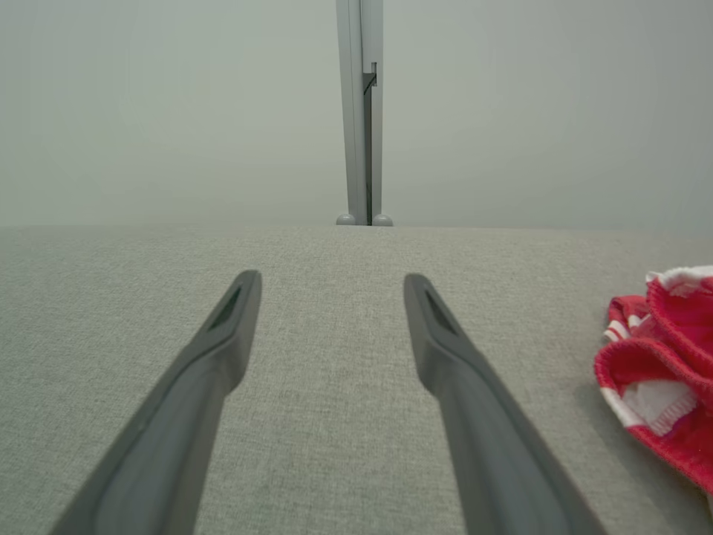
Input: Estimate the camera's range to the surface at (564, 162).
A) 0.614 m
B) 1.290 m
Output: A
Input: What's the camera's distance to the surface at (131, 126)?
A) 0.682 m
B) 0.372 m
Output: A
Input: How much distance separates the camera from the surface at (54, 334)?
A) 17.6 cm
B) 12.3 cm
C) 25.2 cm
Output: C
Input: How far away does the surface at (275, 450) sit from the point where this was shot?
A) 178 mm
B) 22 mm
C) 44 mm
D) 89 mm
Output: A
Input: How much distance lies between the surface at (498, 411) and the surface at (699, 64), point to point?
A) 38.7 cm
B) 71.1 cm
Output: B
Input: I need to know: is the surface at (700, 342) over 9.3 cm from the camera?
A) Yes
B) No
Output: A
